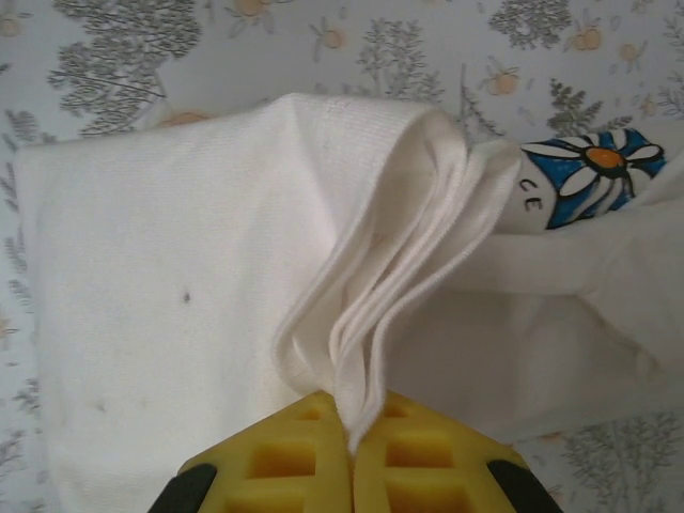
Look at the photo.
What's the distance to pixel (379, 362) from the camera position? Round it.

Around 3 inches.

Please tell me the depth of pixel (59, 399) as seen from the camera. Round it.

Around 5 inches.

Estimate depth: pixel (57, 478). Round it.

Around 5 inches.

Work out how far pixel (90, 137) is from the camera's viewpoint. Round it.

Around 7 inches.

Estimate depth: pixel (289, 460). Round it.

Around 3 inches.

